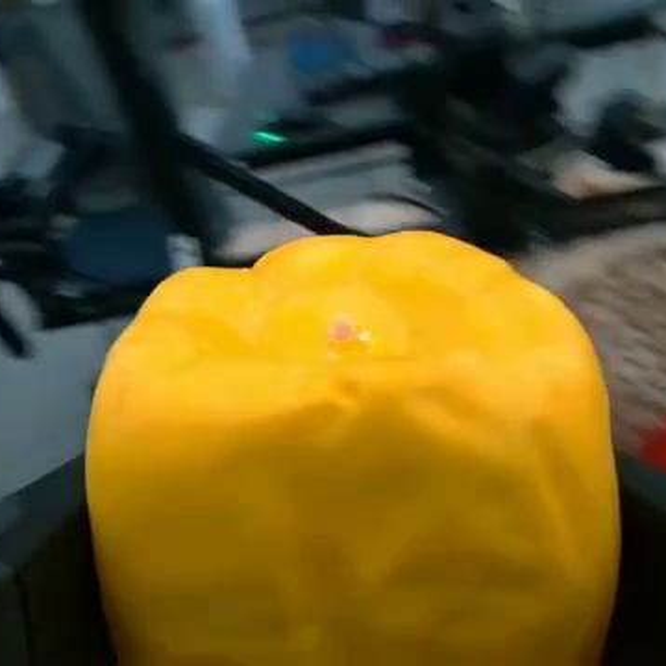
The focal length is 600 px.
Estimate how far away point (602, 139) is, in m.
0.53
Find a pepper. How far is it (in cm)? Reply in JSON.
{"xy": [350, 444], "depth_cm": 6.2}
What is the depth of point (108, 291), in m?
0.88
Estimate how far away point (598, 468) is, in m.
0.07
